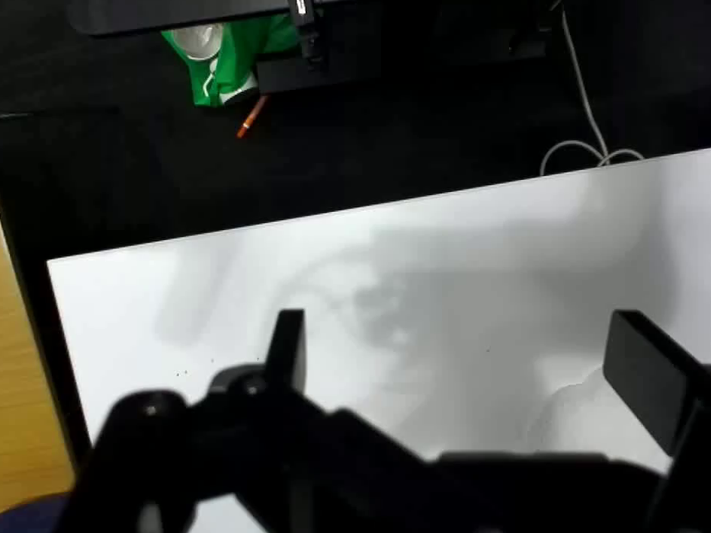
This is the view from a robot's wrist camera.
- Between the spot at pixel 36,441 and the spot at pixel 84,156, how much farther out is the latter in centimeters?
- 79.6 cm.
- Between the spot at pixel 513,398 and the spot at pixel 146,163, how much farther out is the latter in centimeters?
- 81.2 cm.
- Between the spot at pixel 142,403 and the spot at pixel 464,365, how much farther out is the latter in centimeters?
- 49.2 cm.
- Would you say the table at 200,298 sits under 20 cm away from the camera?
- Nope.
